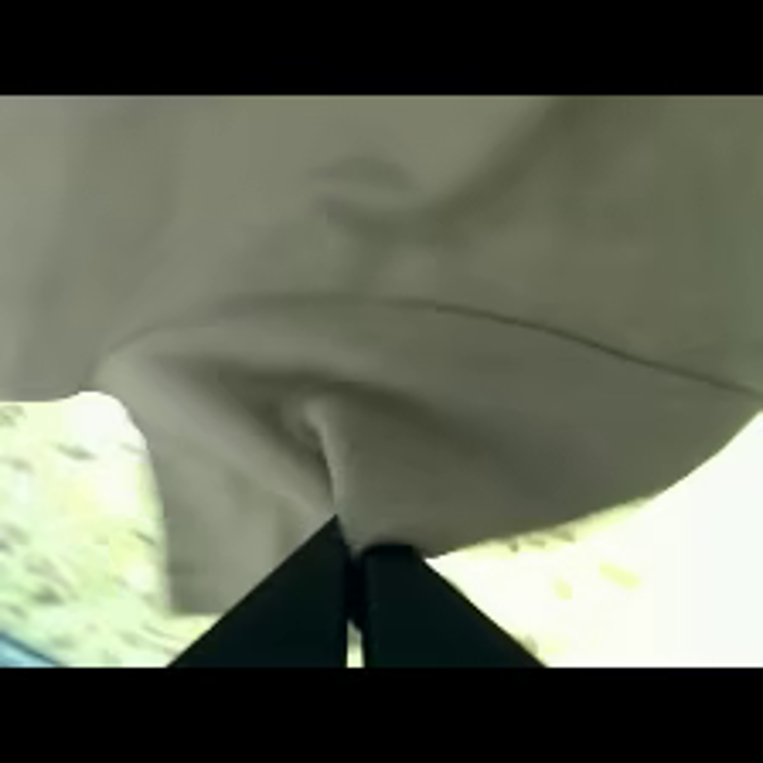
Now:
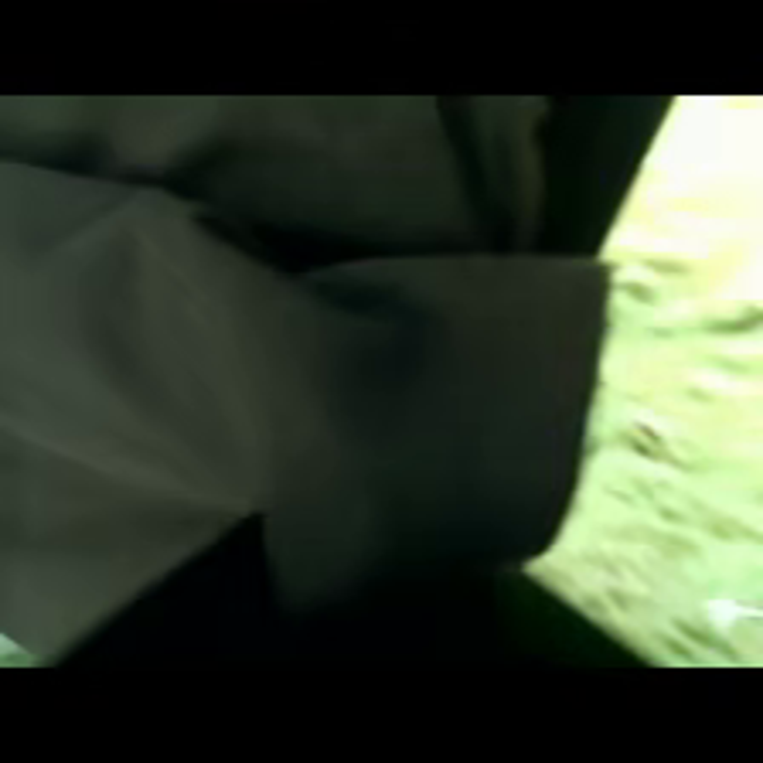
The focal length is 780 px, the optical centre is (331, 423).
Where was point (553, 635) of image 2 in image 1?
on the gripper
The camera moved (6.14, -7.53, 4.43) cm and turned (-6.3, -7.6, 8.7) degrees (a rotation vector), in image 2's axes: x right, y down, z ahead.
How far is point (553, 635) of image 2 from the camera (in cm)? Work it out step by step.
Match in image 1: it moves with the camera, so can't triangulate
Depth by eye: about 11.1 cm
